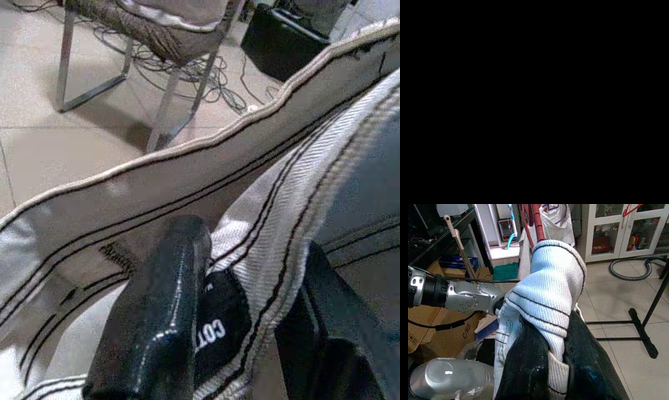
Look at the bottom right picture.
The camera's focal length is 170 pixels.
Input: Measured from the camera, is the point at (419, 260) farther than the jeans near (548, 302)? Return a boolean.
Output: True
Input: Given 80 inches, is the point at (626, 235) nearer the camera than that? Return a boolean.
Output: True
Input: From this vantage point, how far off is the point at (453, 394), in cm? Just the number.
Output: 37.1
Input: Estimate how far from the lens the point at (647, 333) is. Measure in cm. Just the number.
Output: 105.2
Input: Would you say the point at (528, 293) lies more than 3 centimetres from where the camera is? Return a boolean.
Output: True
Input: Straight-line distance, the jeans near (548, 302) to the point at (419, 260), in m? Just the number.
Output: 0.906
